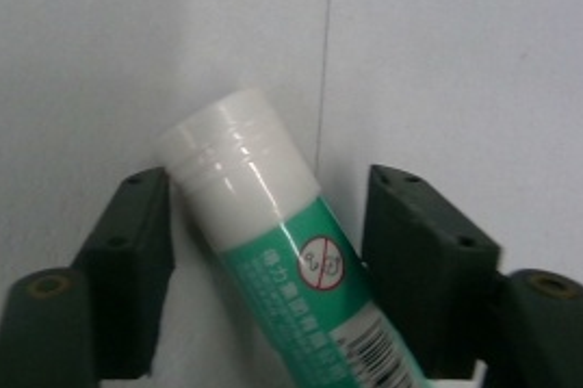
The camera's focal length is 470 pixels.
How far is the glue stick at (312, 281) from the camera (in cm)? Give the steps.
True size ≈ 2.4 cm
Edge pixels: (253, 315), (357, 256)
Apparent size = √((357 - 253)² + (315 - 256)²) = 120 px
Depth = focal length · true size / apparent size = 470 · 2.4 / 120 = 9.4 cm
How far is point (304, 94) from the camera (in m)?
0.12
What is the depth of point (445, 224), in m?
0.07
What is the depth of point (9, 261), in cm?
10.6
